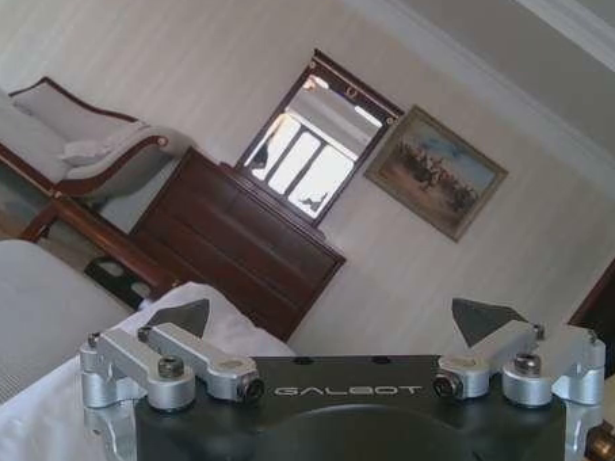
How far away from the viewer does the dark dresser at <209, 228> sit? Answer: About 3.1 meters.
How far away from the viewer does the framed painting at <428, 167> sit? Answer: About 3.6 meters.
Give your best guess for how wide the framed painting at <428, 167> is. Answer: Approximately 0.8 meters.
